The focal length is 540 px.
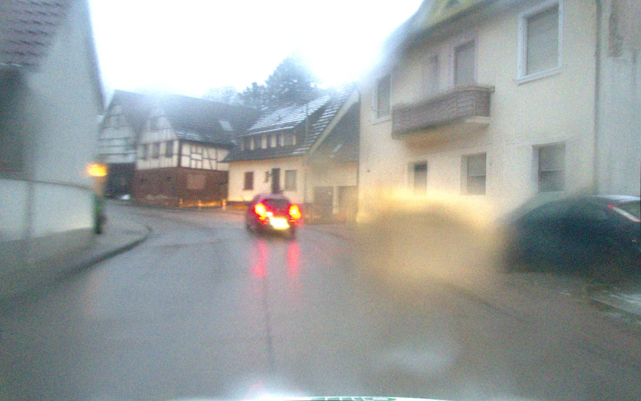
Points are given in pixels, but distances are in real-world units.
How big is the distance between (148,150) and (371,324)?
42.2m

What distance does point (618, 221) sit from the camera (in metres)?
9.37

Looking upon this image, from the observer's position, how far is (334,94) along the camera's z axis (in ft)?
124

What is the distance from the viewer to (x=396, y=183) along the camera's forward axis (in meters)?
20.5

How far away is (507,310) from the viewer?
25.4 feet

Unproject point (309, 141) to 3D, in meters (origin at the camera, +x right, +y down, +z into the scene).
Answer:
(-1.06, -3.50, 35.45)

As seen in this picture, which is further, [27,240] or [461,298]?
[27,240]

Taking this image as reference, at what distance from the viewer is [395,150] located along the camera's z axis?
20.6 meters

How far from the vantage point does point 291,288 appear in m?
8.97

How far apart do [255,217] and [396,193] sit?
537 cm

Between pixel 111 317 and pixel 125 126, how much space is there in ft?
171

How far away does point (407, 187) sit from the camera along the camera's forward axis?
19822 millimetres

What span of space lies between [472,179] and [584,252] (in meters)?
7.25

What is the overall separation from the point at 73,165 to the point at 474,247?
1110cm

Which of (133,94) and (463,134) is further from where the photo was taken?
(133,94)

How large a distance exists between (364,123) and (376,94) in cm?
133

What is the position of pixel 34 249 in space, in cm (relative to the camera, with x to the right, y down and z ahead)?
(-556, 95, 1030)

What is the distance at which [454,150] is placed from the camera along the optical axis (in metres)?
17.3

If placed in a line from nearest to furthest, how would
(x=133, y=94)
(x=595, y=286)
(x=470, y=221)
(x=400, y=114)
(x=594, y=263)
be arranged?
(x=595, y=286)
(x=594, y=263)
(x=470, y=221)
(x=400, y=114)
(x=133, y=94)

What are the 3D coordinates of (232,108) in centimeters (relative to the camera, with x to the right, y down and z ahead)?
(-860, -784, 4978)

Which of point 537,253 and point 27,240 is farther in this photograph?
point 537,253

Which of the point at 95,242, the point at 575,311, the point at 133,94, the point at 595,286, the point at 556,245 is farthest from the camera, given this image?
the point at 133,94

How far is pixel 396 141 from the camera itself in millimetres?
20337
